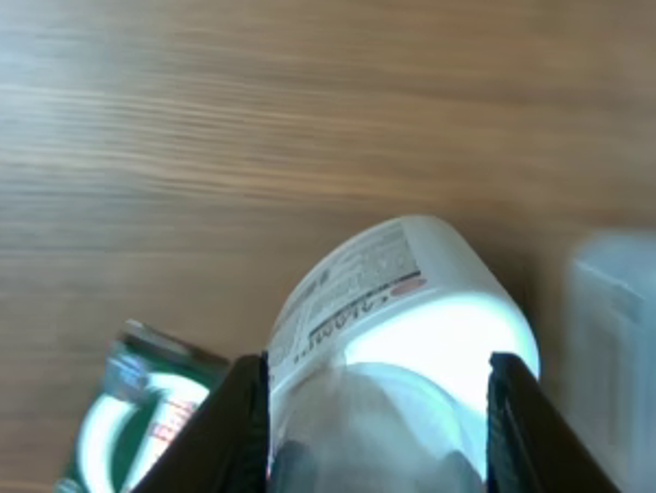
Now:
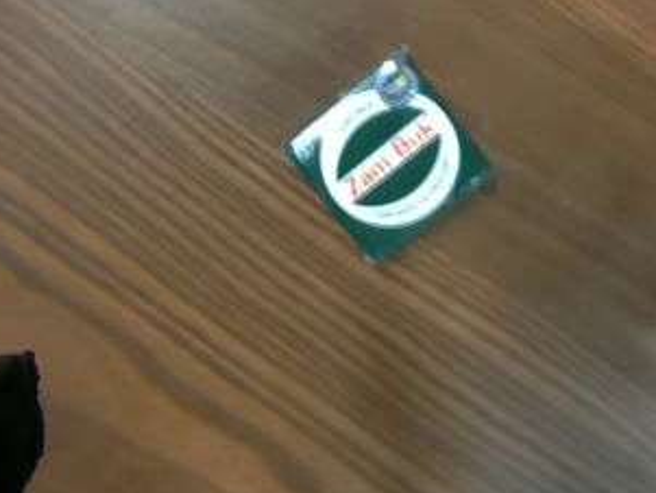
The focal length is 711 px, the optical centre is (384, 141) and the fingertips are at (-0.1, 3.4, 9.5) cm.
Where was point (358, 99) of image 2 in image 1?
[103, 410]
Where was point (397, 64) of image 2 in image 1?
[119, 355]
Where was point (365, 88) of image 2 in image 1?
[103, 395]
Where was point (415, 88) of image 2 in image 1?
[148, 370]
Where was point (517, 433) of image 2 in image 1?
out of view
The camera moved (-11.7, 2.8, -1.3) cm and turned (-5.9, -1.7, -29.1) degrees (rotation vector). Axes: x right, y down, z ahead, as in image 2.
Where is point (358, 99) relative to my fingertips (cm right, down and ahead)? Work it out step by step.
Match in image 1: (103, 410)
Lens distortion: small
With the camera's turn undone = (103, 410) rotated by (5.9, 1.7, 29.1) degrees = (58, 172)
Parallax in x = 58 - 358 = -300 px
Pixels from centre = 58 - 384 = -326 px
Depth = (focal length · move right - pixels from centre · move ahead) / parallax = (711 · (-11.7) - (-326) · (-1.3)) / (-300) = (-8318.7 - 423.8) / (-300) = -8742.5 / (-300) = 29.1 cm
Right of the camera = (x - centre x) · depth / focal length = (358 - 384) · 29.1 / 711 = -1.1 cm
Down from the camera = (y - centre y) · depth / focal length = (99 - 141) · 29.1 / 711 = -1.7 cm
From the fingertips = (right, down, depth) - fingertips = (-1.1, -1.7, 29.1) - (-0.1, 3.4, 9.5) = (-1.0, -5.1, 19.6) cm
Between the fingers? no
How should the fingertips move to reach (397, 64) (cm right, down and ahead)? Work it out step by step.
Match in image 1: (119, 355)
Lens distortion: small
With the camera's turn undone = (119, 355) rotated by (5.9, 1.7, 29.1) degrees = (95, 133)
Parallax in x = 95 - 397 = -302 px
Pixels from centre = 95 - 384 = -289 px
Depth = (focal length · move right - pixels from centre · move ahead) / parallax = (711 · (-11.7) - (-289) · (-1.3)) / (-302) = (-8318.7 - 375.7) / (-302) = -8694.4 / (-302) = 28.8 cm
Right of the camera = (x - centre x) · depth / focal length = (397 - 384) · 28.8 / 711 = 0.5 cm
Down from the camera = (y - centre y) · depth / focal length = (64 - 141) · 28.8 / 711 = -3.1 cm
From the fingertips = (right, down, depth) - fingertips = (0.5, -3.1, 28.8) - (-0.1, 3.4, 9.5) = (0.6, -6.5, 19.3) cm
Between the fingers? no
